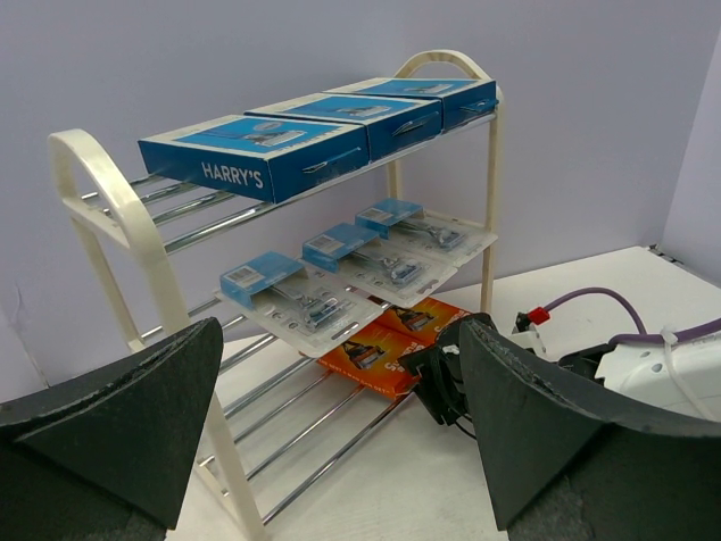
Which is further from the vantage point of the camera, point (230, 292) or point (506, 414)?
point (230, 292)

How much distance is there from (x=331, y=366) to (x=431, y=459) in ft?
0.597

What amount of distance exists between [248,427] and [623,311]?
626mm

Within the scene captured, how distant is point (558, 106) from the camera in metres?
0.728

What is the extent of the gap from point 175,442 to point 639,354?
1.068 feet

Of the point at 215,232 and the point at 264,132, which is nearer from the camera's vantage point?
the point at 215,232

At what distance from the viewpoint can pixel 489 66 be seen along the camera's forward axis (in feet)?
2.184

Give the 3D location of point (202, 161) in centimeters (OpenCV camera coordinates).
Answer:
(-12.8, -8.8, 36.1)

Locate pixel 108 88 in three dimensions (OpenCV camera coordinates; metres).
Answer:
(-0.312, -0.226, 0.548)

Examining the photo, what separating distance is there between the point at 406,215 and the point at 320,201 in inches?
5.90

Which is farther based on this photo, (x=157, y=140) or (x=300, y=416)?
(x=300, y=416)

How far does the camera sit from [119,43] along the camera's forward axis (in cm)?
52.9

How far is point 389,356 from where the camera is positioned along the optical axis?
624mm

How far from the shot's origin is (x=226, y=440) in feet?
1.224

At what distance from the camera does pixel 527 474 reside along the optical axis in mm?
93

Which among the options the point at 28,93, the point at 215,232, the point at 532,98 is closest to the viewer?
the point at 215,232

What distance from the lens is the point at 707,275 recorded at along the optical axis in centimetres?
85.3

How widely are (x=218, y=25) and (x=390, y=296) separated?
1.291 feet

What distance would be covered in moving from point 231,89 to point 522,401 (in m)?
0.596

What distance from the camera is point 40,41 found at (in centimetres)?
50.8

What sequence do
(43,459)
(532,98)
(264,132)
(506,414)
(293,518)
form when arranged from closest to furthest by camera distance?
(43,459) → (506,414) → (264,132) → (293,518) → (532,98)

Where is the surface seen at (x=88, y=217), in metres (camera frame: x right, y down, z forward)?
(-0.214, -0.042, 0.347)

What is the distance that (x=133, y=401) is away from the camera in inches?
3.48
